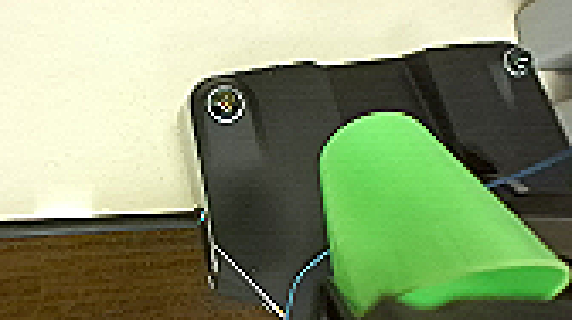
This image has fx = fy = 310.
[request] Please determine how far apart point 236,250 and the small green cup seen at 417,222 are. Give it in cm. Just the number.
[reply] 31.6
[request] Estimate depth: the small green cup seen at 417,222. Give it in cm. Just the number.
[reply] 12.3
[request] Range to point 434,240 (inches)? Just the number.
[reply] 4.5
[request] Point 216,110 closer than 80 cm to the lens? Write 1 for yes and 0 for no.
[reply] 1
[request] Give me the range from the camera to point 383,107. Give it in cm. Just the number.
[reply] 55.6
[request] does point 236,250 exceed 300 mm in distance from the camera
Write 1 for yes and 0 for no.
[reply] 1
